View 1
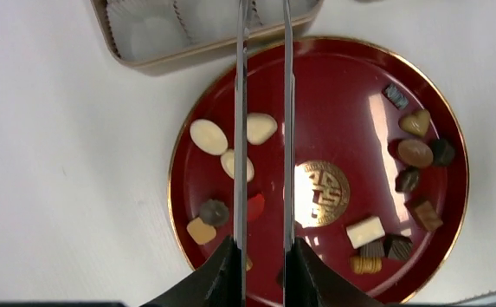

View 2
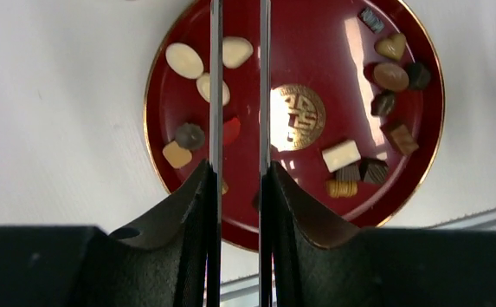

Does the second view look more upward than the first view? No
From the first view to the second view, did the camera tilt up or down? Down
